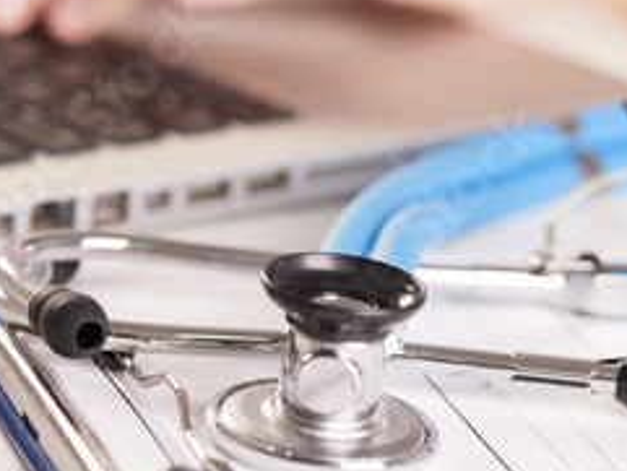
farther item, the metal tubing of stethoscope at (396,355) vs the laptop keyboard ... The laptop keyboard
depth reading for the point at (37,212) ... 57.5 centimetres
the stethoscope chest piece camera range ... 48.0 centimetres
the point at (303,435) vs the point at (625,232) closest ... The point at (303,435)
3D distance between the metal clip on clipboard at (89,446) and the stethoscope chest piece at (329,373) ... 4.9 centimetres
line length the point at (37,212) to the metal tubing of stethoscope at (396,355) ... 11.2 centimetres
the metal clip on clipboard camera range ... 47.0 centimetres
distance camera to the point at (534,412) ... 51.8 centimetres
